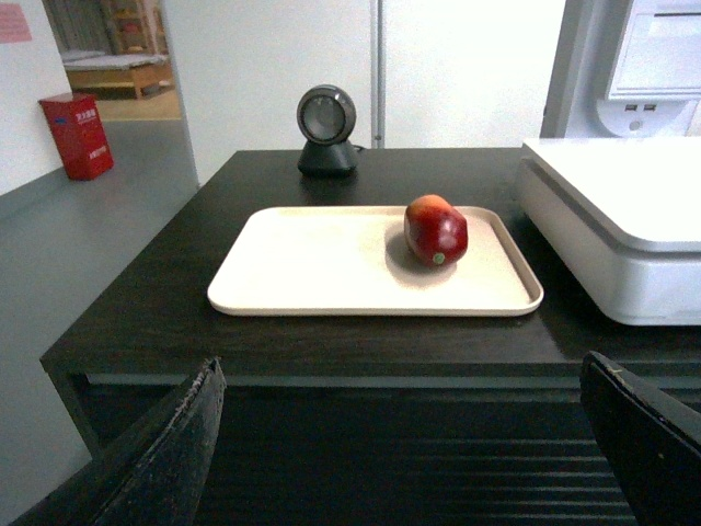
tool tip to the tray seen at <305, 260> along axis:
13 inches
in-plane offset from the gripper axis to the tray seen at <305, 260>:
Left: 3 inches, down: 6 inches
